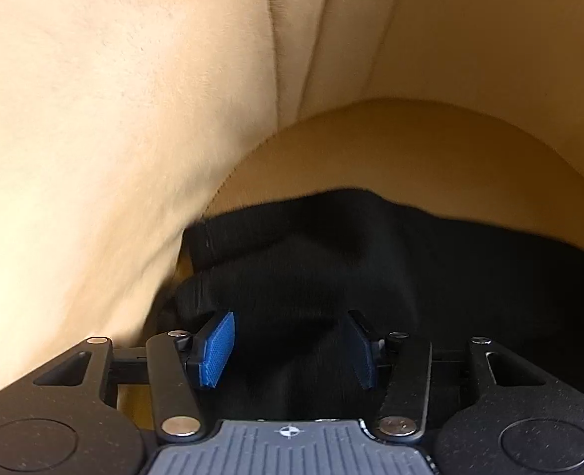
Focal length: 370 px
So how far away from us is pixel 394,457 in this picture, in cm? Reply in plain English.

It's 5.2 cm away.

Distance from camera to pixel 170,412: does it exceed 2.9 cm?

yes

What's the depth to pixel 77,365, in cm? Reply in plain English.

8.0 cm, roughly.

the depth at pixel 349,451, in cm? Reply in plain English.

The depth is 5.5 cm.

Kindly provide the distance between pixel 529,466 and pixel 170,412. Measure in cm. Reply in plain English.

Approximately 6.7 cm.

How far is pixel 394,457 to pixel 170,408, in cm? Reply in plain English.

It comes to 4.3 cm.

